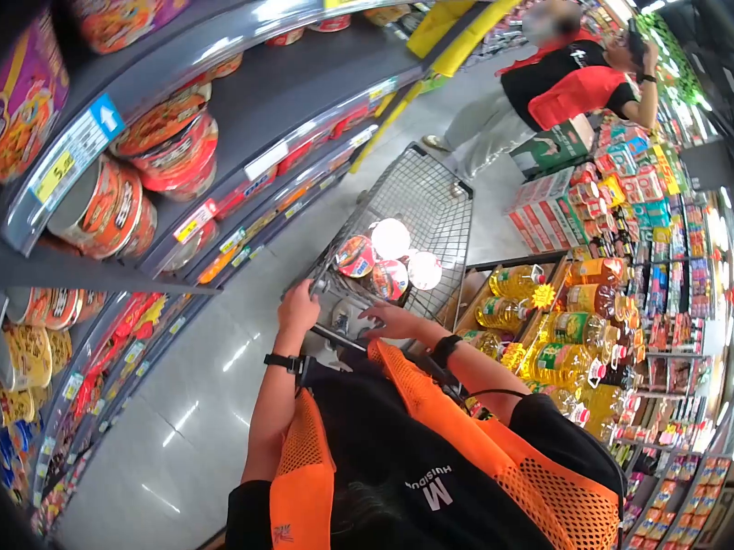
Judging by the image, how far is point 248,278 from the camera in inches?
50.49

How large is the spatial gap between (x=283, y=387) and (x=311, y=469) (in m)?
0.21

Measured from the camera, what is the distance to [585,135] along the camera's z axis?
1.52 m

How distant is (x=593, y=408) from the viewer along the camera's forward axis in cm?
96.6

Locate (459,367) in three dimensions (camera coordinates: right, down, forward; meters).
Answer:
(0.175, 0.177, 0.498)

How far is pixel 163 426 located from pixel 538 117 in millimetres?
2379

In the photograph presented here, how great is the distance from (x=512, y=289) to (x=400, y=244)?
2.229 feet

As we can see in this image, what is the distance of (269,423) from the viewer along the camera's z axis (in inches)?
16.53

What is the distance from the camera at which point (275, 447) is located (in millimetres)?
383

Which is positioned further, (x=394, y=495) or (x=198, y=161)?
(x=198, y=161)

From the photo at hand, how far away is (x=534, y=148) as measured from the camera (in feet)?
6.19

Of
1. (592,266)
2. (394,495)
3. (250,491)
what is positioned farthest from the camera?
(592,266)

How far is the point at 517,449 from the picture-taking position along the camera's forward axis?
0.22 metres

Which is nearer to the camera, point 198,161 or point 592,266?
point 198,161

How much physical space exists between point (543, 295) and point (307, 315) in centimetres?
98.3

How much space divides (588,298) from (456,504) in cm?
101.7

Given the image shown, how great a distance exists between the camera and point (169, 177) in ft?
1.03

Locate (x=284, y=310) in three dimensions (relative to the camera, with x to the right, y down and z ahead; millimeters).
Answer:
(-168, 73, 554)

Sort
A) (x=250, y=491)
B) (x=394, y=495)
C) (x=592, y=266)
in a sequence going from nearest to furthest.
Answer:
1. (x=394, y=495)
2. (x=250, y=491)
3. (x=592, y=266)

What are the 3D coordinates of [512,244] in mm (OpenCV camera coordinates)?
(1088, -232, 1904)

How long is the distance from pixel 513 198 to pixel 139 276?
2.34 metres

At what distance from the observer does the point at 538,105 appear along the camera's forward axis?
36.35 inches
